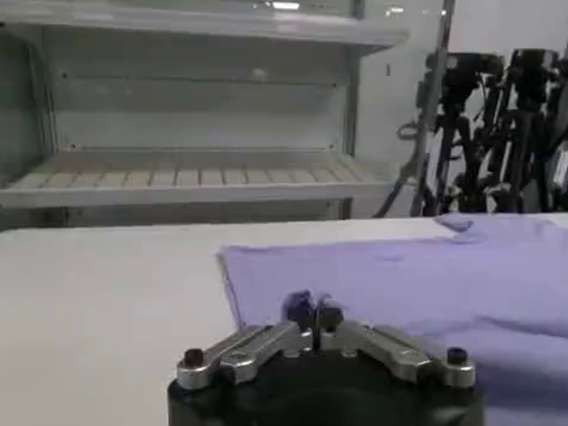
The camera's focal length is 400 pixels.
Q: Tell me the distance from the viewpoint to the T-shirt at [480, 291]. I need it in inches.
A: Approx. 16.5 inches
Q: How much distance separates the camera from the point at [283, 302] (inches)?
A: Approx. 15.1 inches
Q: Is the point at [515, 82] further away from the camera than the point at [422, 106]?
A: Yes
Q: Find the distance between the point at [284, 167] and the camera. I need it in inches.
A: Approx. 44.3 inches
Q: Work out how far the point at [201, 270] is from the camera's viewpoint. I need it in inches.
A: Approx. 17.2 inches
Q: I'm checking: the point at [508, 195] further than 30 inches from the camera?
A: Yes
